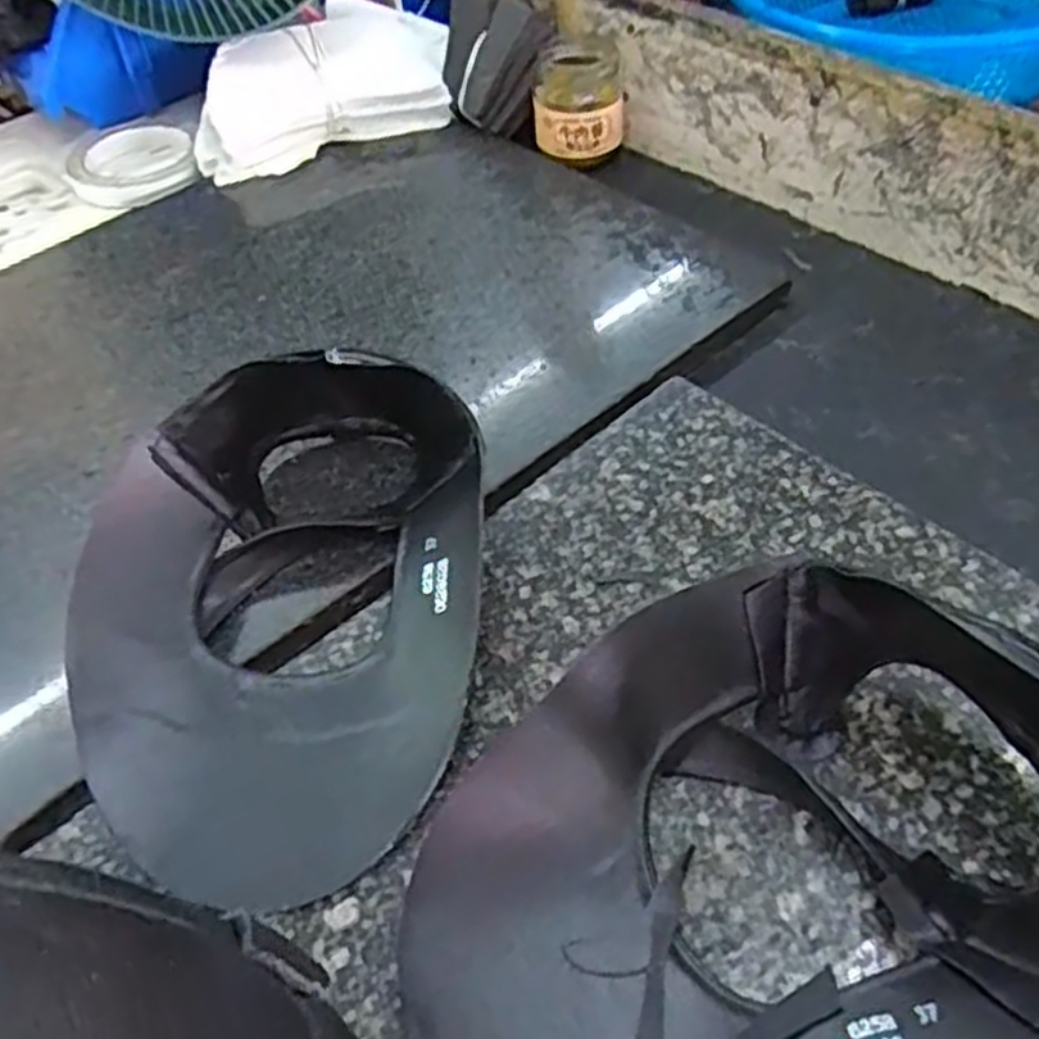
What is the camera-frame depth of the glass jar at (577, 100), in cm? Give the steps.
Edges: (579, 37), (580, 166)
True span across the line of sight ~ 8.9 cm
Span in the image = sqrt((580 - 579)**2 + (166 - 37)**2) = 129 px
Focal length ~ 930 px
Distance from the camera = focal length * true span / span in the image = 930 * 8.9 / 129 = 64.2 cm
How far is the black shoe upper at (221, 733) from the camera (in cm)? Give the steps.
Edges: (278, 355), (278, 912)
True span across the line of sight ~ 22.3 cm
Span in the image = 912 - 355 = 557 px
Distance from the camera = focal length * true span / span in the image = 930 * 22.3 / 557 = 37.2 cm
